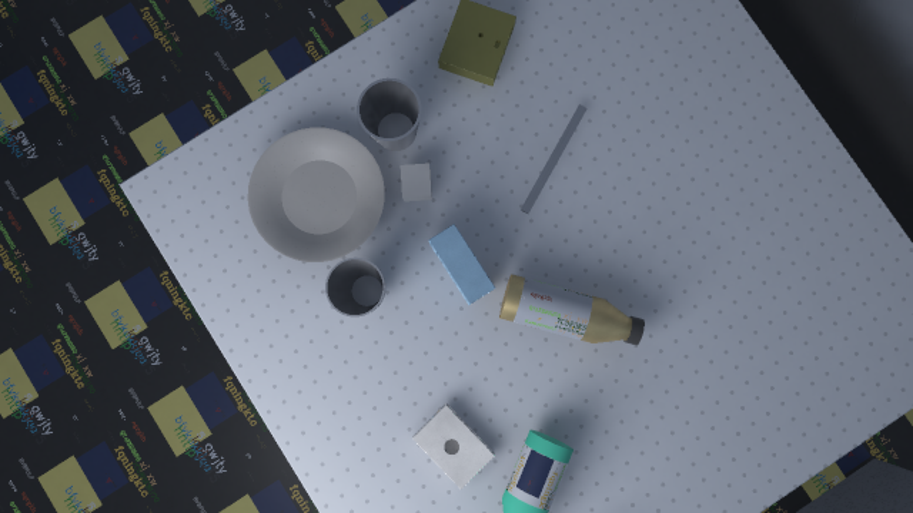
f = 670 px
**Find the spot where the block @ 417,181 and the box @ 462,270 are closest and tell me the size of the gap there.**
about 4 centimeters

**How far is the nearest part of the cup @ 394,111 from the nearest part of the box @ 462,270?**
about 10 centimeters

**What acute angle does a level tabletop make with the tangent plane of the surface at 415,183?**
about 0°

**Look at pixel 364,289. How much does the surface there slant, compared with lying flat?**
about 0°

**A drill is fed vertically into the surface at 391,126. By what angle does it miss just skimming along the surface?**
about 90°

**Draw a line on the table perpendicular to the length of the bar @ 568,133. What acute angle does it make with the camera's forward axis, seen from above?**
about 61°

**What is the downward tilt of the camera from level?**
about 85°

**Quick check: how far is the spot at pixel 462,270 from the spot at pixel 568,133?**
about 21 centimeters

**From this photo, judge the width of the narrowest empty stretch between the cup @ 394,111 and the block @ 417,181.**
about 2 centimeters

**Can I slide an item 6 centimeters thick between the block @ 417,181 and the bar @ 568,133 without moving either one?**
yes

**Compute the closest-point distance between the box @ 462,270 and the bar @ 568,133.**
about 8 centimeters

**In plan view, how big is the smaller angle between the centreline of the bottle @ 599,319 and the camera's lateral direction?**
about 15°

